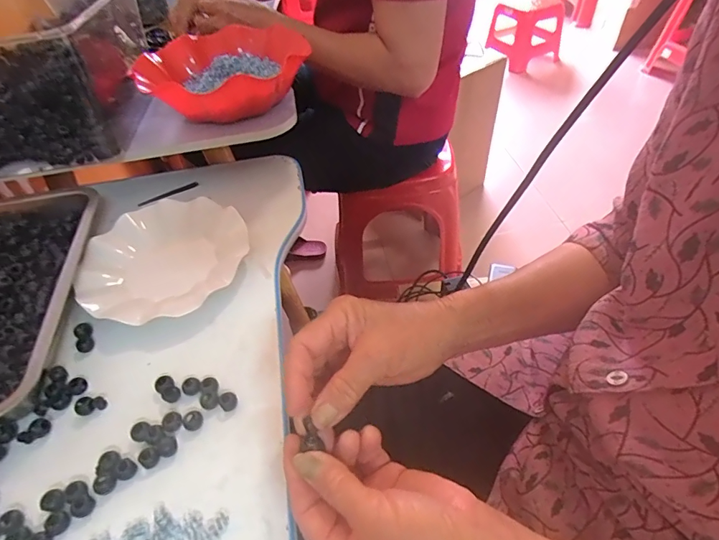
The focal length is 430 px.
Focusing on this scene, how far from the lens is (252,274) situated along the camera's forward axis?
461 millimetres

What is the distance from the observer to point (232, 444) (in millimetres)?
345

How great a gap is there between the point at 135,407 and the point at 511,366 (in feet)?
1.16

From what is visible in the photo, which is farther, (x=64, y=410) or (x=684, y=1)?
(x=684, y=1)

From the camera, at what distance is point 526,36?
2.20 meters

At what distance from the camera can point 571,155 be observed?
7.368 ft

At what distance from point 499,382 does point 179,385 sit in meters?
0.30

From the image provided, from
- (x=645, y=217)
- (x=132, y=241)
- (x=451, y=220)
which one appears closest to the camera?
(x=645, y=217)

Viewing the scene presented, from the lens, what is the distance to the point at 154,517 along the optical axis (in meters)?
0.31

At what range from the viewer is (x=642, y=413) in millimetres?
275

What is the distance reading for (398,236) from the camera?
4.475ft

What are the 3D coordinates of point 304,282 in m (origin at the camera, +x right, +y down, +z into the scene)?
(-0.167, 0.038, 1.302)

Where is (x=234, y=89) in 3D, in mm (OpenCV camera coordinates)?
(-142, -205, 486)

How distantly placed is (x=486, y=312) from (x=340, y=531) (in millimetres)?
182

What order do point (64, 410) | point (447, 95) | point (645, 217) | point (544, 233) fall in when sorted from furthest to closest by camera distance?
point (544, 233) > point (447, 95) > point (64, 410) > point (645, 217)

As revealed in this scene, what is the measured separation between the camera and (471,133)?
126.2 cm

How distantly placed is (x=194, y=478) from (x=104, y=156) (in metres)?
0.38

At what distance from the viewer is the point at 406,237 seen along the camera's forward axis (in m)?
1.38

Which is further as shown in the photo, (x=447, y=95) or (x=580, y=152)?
(x=580, y=152)

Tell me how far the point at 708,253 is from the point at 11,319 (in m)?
0.57

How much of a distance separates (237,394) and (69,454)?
137mm

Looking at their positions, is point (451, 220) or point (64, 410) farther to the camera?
point (451, 220)

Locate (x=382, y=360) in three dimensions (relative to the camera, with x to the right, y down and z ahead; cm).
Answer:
(1.6, 6.0, 28.6)
